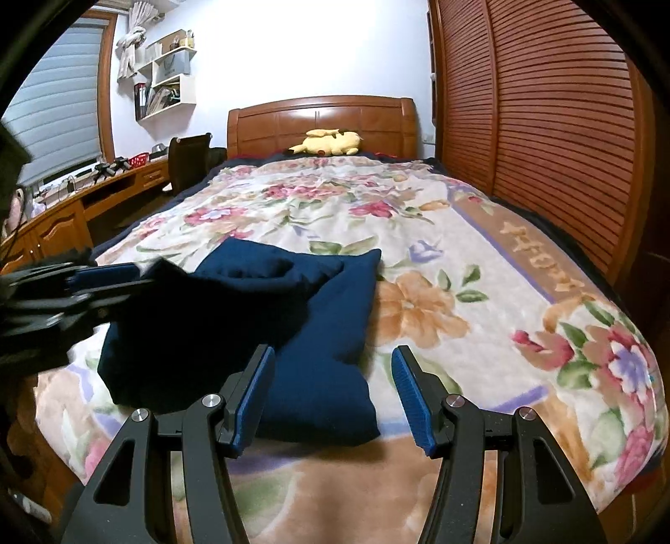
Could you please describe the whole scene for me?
The photo shows a bedroom with a large bed covered in a floral bedspread, with a dark blue cloth lying on it and a yellow plush toy near the headboard. A long wooden desk with a chair stands by a window on the left, and a slatted wooden wardrobe is on the right. Black gripper fingers with blue pads are visible in the foreground.
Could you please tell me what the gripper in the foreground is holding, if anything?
Nothing; its jaws are open.
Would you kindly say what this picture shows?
It shows a gripper's view of a bedroom, with a dark blue cloth lying on a bed with a floral cover.
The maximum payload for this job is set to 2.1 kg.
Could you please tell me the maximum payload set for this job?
The maximum payload is 2.1 kg.
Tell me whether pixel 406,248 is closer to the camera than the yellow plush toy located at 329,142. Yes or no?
Yes
